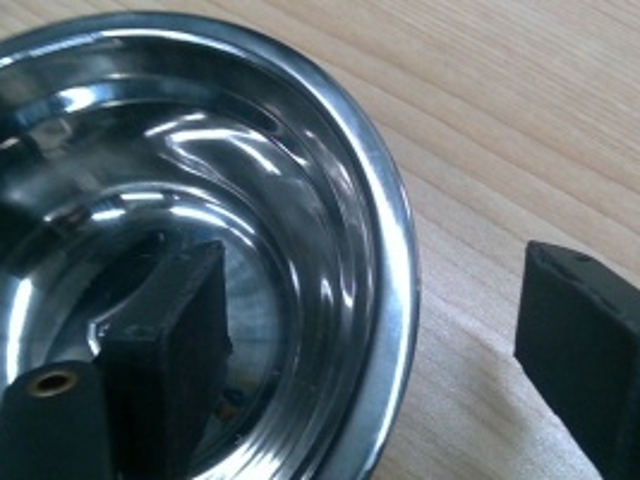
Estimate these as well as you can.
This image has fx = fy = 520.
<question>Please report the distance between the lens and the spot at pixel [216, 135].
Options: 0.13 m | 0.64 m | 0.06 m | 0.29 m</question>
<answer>0.13 m</answer>
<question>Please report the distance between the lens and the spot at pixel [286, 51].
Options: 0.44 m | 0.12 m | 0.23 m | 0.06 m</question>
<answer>0.12 m</answer>
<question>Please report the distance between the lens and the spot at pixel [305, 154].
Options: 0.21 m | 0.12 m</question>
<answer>0.12 m</answer>
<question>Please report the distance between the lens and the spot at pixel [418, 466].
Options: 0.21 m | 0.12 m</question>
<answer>0.12 m</answer>
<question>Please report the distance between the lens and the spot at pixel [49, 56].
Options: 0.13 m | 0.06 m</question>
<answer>0.13 m</answer>
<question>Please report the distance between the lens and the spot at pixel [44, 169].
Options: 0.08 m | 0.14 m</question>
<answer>0.14 m</answer>
